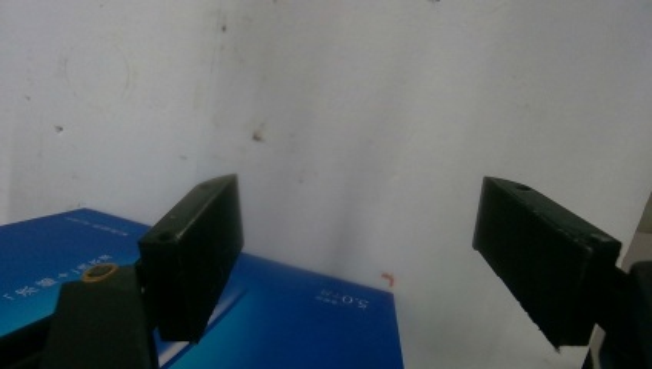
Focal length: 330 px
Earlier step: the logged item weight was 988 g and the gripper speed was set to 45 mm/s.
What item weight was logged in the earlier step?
988 g
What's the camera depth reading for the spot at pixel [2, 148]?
258 mm
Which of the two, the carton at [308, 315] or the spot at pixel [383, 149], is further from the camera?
the spot at pixel [383, 149]
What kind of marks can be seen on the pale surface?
Small dark specks and smudges
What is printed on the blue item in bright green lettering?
The lettering on the blue item is pale or whitish, not bright green.
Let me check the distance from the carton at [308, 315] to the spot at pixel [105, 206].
183 mm
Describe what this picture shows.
Two black gripper fingers are held open above a scuffed whitish surface, with a flat blue item with pale printing at the lower left.
